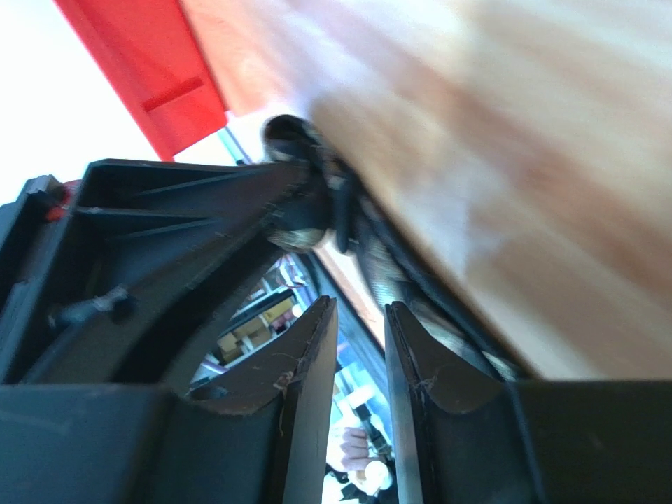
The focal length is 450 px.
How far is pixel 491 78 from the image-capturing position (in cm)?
7.4

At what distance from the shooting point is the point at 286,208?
0.565ft

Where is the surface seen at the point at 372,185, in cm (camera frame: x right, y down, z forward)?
(1.3, -2.4, 16.2)

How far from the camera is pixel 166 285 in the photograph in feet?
0.488

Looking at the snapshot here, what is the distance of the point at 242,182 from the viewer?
174 millimetres

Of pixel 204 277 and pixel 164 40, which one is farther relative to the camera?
pixel 164 40

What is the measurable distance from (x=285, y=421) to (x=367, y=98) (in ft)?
0.299

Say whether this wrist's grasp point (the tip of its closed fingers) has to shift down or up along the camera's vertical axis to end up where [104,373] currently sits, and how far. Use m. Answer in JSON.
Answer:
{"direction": "down", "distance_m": 0.020}

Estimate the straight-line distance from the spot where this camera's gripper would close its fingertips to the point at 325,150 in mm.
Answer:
66

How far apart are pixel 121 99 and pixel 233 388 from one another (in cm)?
36.3

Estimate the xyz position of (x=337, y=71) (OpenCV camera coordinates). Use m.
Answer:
(0.001, -0.054, 0.135)

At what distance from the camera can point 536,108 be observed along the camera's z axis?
6.8cm

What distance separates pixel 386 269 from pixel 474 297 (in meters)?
0.049

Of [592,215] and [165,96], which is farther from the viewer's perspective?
[165,96]

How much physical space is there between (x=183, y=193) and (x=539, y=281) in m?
0.134

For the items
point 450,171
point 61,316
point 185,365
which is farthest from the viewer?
point 185,365

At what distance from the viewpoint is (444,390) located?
0.070 metres

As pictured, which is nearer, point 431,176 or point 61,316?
point 431,176

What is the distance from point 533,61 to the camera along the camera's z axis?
64 mm

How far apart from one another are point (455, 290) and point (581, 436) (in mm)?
113

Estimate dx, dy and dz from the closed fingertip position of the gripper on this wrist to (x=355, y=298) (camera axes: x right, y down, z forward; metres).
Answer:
(0.008, 0.020, 0.204)

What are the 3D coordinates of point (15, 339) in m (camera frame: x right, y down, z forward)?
(-0.088, 0.024, 0.129)

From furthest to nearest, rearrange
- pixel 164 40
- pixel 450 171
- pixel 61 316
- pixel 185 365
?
pixel 164 40
pixel 185 365
pixel 61 316
pixel 450 171

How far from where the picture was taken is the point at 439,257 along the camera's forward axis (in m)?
0.140

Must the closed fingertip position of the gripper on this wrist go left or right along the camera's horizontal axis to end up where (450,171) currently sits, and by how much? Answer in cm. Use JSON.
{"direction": "right", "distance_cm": 1.9}

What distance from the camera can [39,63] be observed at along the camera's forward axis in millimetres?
655

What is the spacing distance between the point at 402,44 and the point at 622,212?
0.056 meters
